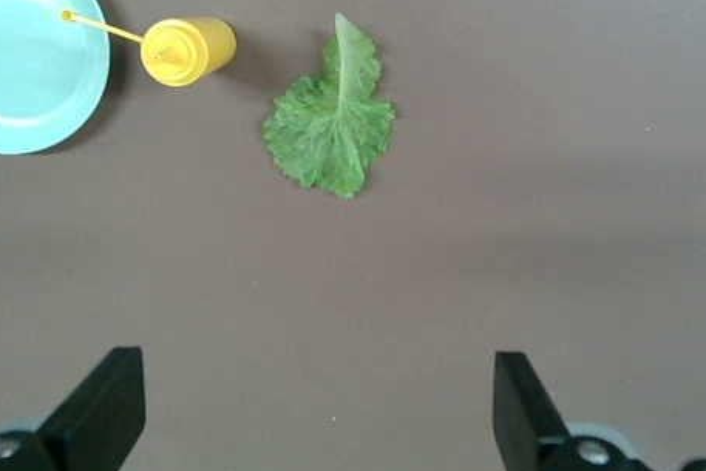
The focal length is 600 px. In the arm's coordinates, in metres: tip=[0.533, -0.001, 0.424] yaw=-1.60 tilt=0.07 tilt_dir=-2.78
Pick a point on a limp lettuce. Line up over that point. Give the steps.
Limp lettuce: pixel (332, 116)
Where the gripper would land: (336, 132)
Offset right in the picture: about -0.002 m
Offset up in the picture: about 0.016 m
Picture right, in the arm's axes = (cos(yaw), sin(yaw)) = (cos(-1.60), sin(-1.60)) = (-0.029, -1.000)
Picture up, in the arm's axes = (-sin(yaw), cos(yaw)) = (1.000, -0.029)
Move = offset right * picture right + offset up * picture up = -0.002 * (-0.029, -1.000) + 0.016 * (1.000, -0.029) = (0.016, 0.002) m
New position = tip + move = (0.533, -0.001) + (0.016, 0.002) = (0.549, 0.001) m
Distance to move = sqrt(0.016^2 + 0.002^2) = 0.016 m
Already lined up (within 0.02 m)? 0.016 < 0.02, so yes
